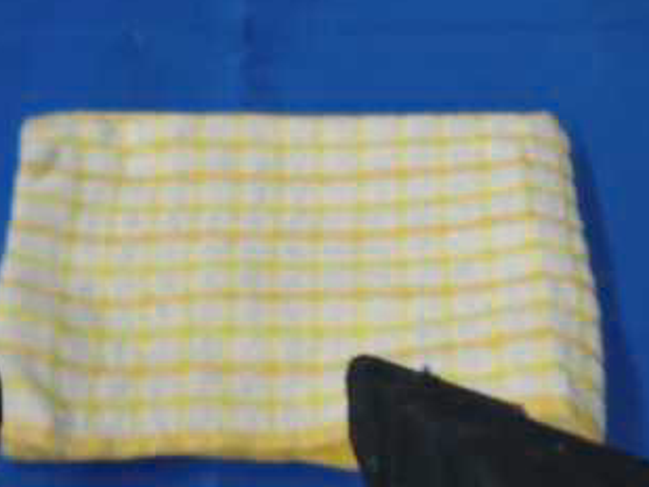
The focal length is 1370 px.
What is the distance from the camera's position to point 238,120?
467 mm

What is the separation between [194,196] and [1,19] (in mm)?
142

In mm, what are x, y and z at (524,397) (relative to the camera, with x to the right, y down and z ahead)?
(55, 43, 383)

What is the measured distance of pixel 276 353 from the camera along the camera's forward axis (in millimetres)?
407

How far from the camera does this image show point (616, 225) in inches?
17.97

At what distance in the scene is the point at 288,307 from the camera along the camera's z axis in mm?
418

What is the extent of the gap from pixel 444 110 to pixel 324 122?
5.1 cm

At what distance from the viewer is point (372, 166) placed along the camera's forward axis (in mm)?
457

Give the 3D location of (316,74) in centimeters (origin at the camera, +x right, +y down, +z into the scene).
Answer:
(-0.3, -6.2, 51.1)

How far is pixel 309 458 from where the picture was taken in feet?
1.272

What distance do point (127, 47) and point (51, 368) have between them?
0.554 ft

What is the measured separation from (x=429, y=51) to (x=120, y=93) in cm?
11.6

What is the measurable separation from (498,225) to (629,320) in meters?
0.049

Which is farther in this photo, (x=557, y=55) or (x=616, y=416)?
(x=557, y=55)

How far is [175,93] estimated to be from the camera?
503 millimetres

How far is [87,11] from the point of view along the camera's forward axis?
0.539 m

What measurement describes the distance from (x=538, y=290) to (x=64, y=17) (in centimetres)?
23.2

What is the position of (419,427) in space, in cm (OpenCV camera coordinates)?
(0.9, 1.7, 12.8)

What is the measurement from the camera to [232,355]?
0.406 m
